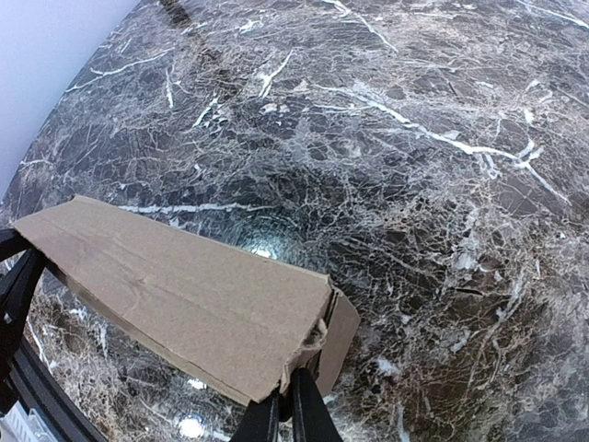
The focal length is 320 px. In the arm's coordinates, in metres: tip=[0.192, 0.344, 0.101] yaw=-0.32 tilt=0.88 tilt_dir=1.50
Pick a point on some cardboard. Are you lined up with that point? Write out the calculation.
Cardboard: at (236, 317)
Where the gripper would land if lowered straight down: (329, 367)
Offset right in the image ~ -0.019 m
Offset up in the image ~ 0.022 m
Image right, in the arm's axes = (cos(yaw), sin(yaw)) = (cos(-0.32), sin(-0.32)) = (0.949, -0.315)
Image up, in the arm's axes = (-sin(yaw), cos(yaw)) = (0.315, 0.949)
Move = offset right * image right + offset up * image up = -0.019 * (0.949, -0.315) + 0.022 * (0.315, 0.949) = (-0.011, 0.027) m
Goal = tip + move = (0.192, 0.344) + (-0.011, 0.027) = (0.181, 0.371) m
Distance to move = sqrt((-0.011)**2 + 0.027**2) = 0.029 m
Lined up (within 0.02 m)? 0.029 >= 0.02, so no
